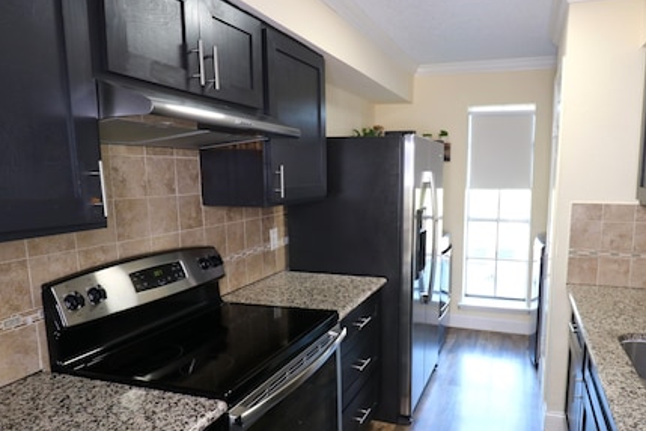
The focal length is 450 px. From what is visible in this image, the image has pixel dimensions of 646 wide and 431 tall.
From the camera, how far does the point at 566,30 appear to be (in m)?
2.31

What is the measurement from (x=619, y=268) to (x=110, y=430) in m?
2.36

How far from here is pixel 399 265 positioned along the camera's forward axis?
101 inches

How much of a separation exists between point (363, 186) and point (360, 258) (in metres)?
0.43

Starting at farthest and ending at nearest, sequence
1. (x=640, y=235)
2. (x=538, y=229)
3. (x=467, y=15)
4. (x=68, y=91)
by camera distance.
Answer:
1. (x=538, y=229)
2. (x=467, y=15)
3. (x=640, y=235)
4. (x=68, y=91)

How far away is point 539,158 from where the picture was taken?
12.4ft

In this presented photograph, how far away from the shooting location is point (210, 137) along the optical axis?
70.7 inches

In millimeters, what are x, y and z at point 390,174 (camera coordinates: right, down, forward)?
(396, -232, 2560)

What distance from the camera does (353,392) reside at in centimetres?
225

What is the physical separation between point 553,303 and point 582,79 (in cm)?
121

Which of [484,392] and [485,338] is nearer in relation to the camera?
[484,392]

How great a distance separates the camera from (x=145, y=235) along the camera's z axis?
192 cm

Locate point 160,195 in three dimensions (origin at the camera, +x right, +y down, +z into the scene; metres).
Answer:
(-0.65, -0.08, 1.99)

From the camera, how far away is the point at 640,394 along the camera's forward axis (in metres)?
1.13

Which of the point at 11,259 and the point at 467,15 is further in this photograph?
the point at 467,15

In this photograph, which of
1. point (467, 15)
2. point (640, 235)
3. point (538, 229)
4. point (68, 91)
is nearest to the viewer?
point (68, 91)

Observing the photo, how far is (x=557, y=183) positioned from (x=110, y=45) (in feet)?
6.92

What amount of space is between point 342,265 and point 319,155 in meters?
0.67

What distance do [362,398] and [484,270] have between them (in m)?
2.29

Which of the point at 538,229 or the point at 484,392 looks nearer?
the point at 484,392

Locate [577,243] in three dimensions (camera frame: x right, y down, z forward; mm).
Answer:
(1386, 150, 2290)

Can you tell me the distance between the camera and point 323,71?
255 cm

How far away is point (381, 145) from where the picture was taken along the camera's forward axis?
258 centimetres
